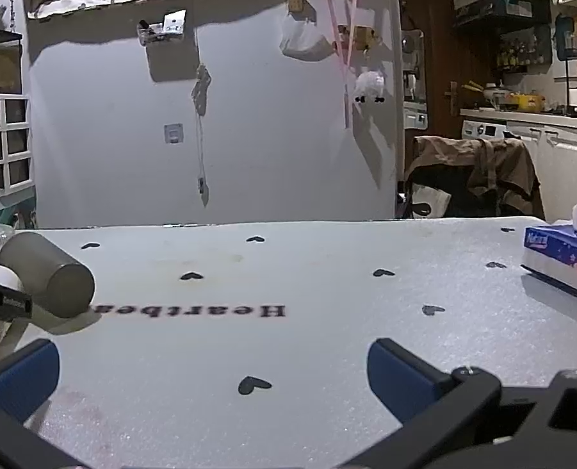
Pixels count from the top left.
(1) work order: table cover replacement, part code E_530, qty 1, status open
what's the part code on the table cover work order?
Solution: the part code is E_530.
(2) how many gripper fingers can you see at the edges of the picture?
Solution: there are two gripper fingers.
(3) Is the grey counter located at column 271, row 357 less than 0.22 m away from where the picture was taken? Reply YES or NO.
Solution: NO
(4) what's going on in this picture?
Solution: it's a view across a white table with dark hearts printed on it, with a grey cylinder lying on the left, a blue and white package on the right, and a wall and part of a kitchen behind.
